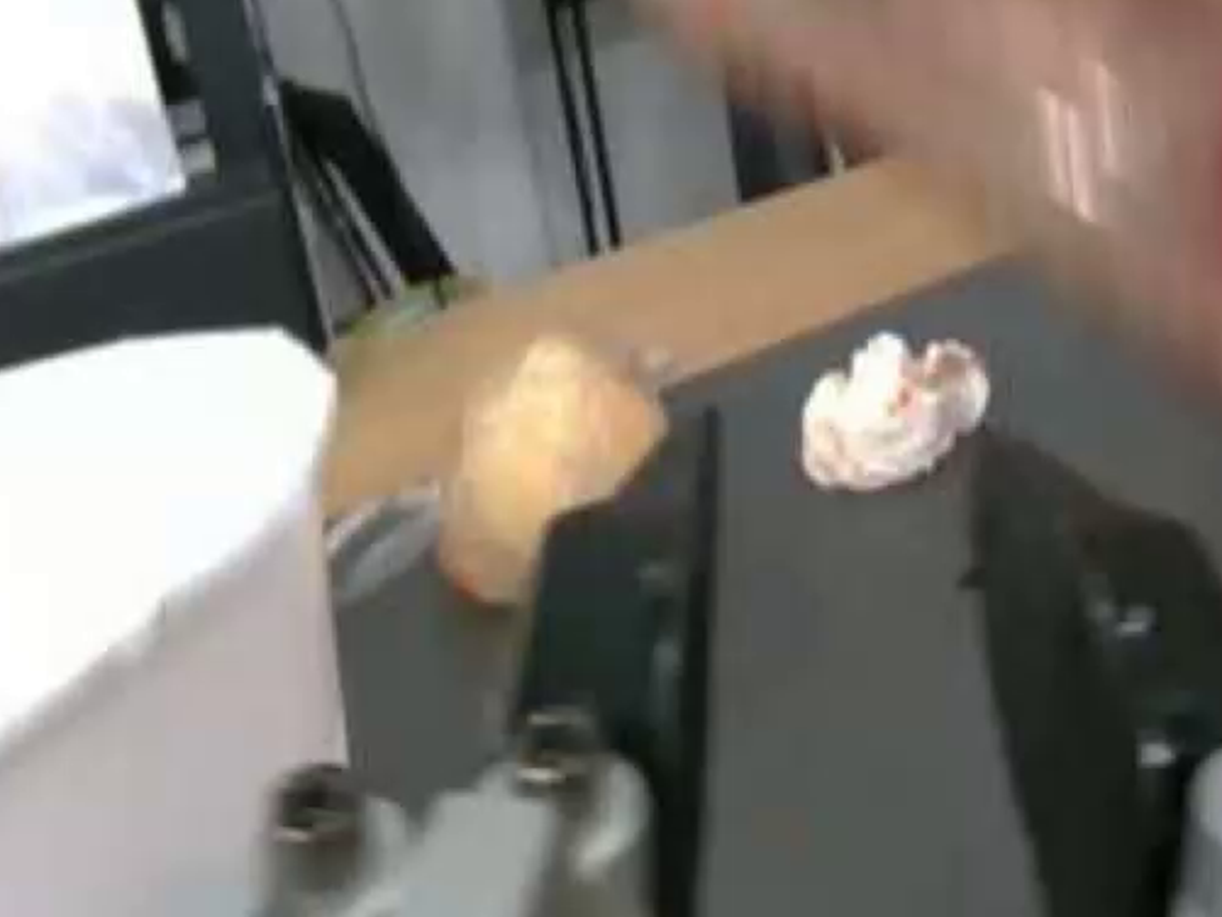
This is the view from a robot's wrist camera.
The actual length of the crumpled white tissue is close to 67 millimetres.
